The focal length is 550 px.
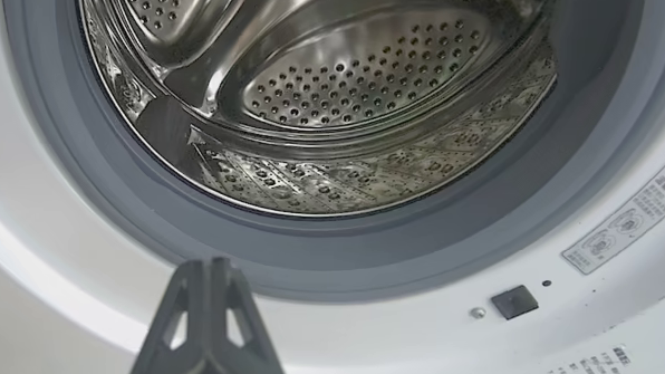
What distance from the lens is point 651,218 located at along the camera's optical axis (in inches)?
13.70

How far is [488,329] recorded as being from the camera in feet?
1.293

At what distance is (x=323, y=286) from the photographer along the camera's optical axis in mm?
371

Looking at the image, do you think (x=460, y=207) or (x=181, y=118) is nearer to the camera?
(x=460, y=207)

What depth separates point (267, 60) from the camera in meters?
0.696

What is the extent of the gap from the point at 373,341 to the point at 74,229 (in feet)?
0.745

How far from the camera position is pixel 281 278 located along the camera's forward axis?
36.7cm

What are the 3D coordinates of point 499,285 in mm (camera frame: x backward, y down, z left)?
(-376, 64, -105)

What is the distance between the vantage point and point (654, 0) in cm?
28.1

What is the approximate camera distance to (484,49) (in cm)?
71.3

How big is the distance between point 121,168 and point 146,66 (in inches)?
15.14

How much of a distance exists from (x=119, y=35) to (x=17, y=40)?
0.406m

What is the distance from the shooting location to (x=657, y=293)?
35.6 centimetres

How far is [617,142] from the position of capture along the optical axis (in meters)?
0.319

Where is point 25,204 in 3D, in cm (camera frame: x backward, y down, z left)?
(-33.6, 1.0, 20.4)

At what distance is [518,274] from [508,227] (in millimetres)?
41

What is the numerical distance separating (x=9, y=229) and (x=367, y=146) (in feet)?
1.554

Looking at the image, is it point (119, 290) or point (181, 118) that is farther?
point (181, 118)

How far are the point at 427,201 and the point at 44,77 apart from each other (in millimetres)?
262

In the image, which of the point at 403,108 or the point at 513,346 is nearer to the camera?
the point at 513,346

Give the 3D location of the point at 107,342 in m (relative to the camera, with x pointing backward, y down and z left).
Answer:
(-0.377, 0.115, 0.165)
